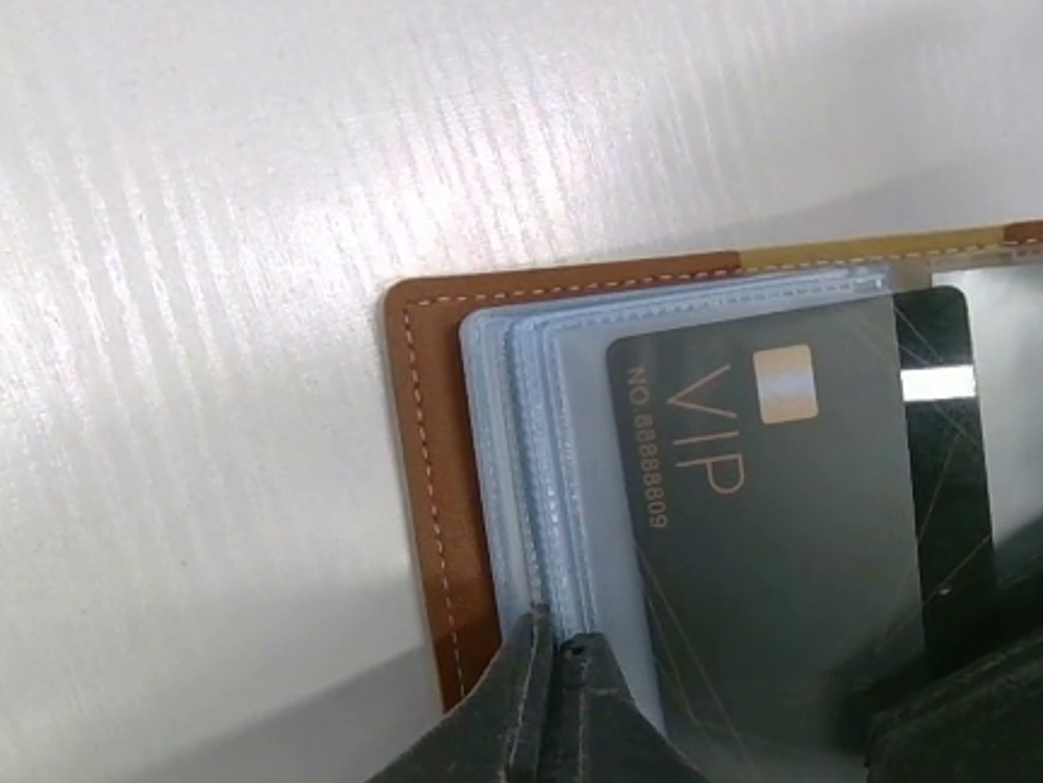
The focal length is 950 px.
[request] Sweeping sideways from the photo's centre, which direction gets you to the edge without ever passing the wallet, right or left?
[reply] left
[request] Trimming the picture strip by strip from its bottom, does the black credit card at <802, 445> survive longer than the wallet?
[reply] no
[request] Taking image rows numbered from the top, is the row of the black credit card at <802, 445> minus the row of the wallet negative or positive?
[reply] positive
